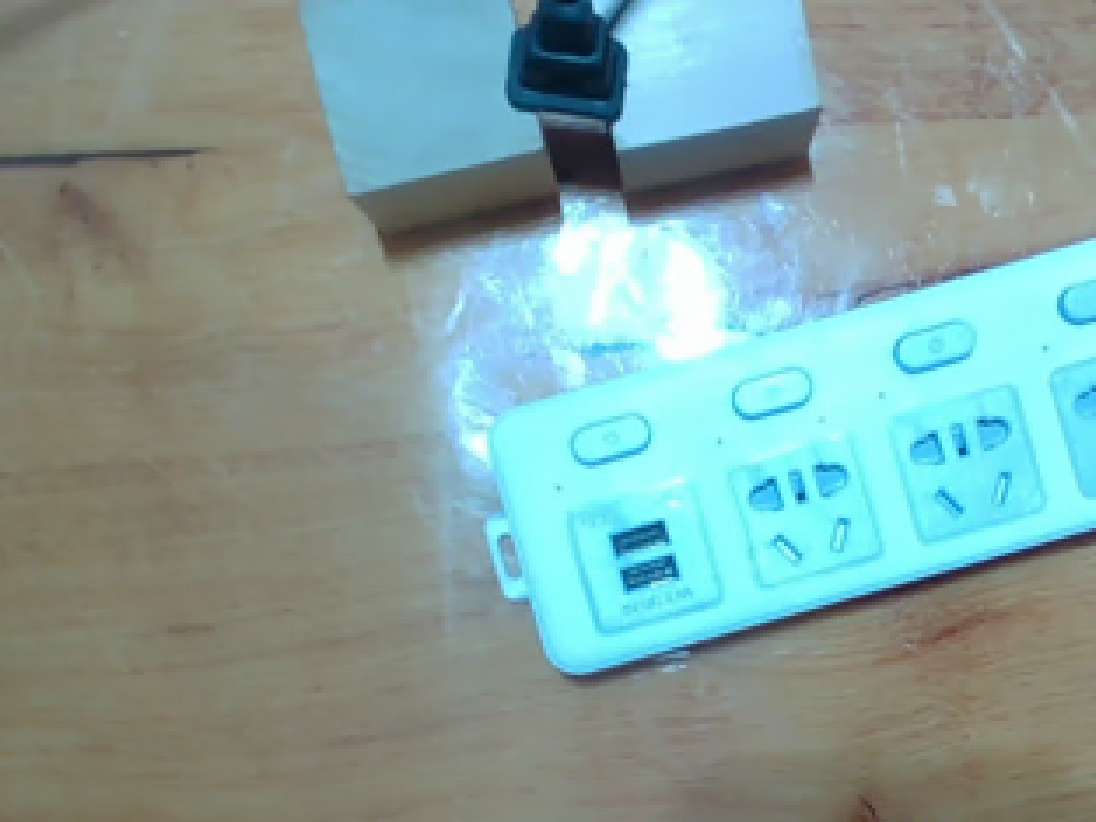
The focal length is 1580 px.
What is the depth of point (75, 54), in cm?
42.4
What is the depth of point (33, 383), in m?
0.426
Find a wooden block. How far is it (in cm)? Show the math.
Location: (439, 152)
Edges: (326, 118), (502, 74)
Size in pixels = sqrt((502 - 326)^2 + (118 - 74)^2) = 181 px
Actual size: about 4.3 cm
Depth = focal length * actual size / size in pixels = 1580 * 4.3 / 181 = 37.5 cm
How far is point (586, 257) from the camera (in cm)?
42.4
